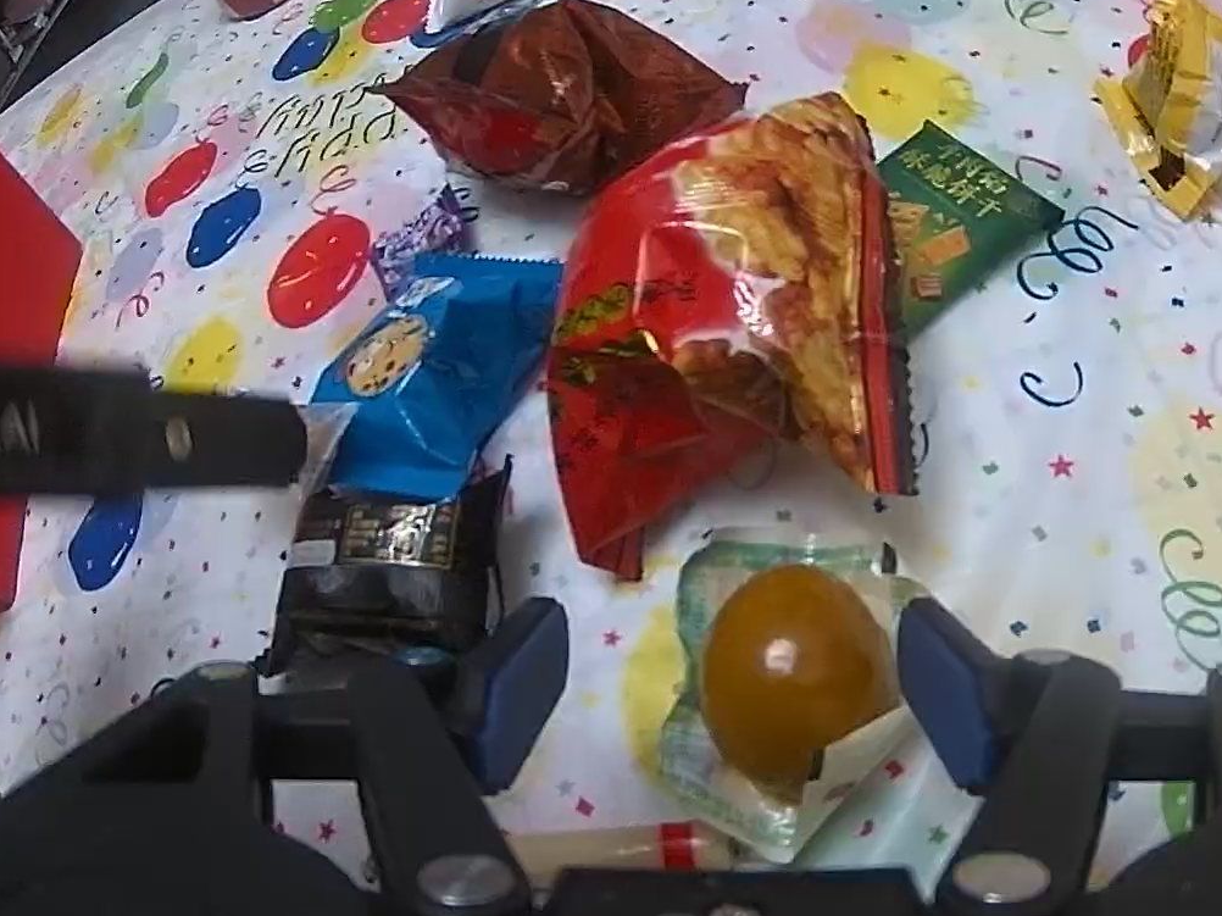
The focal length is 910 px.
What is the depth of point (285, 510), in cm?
24.7
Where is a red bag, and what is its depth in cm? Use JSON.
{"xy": [733, 277], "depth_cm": 17.6}
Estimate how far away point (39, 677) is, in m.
0.234
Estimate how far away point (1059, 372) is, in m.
0.217
